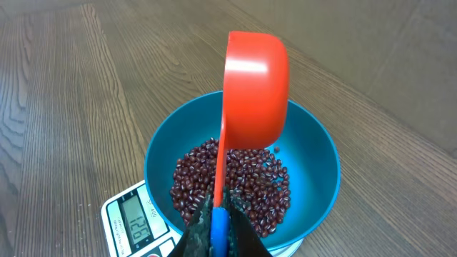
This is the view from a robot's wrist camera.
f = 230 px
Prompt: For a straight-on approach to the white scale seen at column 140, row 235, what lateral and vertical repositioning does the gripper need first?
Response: left: 91 mm and down: 131 mm

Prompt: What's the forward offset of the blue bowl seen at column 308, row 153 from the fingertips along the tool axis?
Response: around 134 mm

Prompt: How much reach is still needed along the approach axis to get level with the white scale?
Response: around 100 mm

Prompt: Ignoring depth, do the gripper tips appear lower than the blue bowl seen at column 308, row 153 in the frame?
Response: yes

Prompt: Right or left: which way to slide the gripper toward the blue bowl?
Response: right

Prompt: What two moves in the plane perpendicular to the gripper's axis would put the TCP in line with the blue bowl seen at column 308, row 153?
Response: right: 83 mm and down: 52 mm

